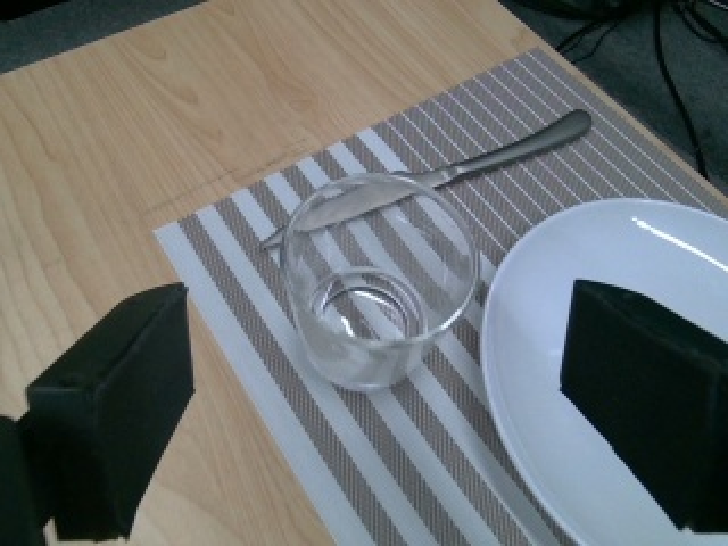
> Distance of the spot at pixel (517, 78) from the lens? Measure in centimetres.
35.2 centimetres
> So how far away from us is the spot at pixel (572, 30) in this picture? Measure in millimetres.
1428 millimetres
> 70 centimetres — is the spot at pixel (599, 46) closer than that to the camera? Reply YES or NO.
NO
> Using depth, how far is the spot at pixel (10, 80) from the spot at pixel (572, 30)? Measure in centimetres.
149.3 centimetres
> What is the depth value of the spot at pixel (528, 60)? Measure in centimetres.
36.1 centimetres
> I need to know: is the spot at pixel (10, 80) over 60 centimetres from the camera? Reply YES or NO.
NO
